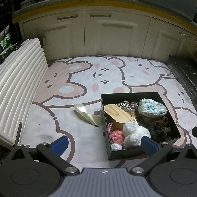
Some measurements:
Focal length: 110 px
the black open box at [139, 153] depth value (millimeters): 255
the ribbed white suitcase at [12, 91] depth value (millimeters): 319
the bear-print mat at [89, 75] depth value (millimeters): 477
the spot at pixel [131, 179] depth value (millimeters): 45
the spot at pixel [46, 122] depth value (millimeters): 340
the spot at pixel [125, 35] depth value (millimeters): 558
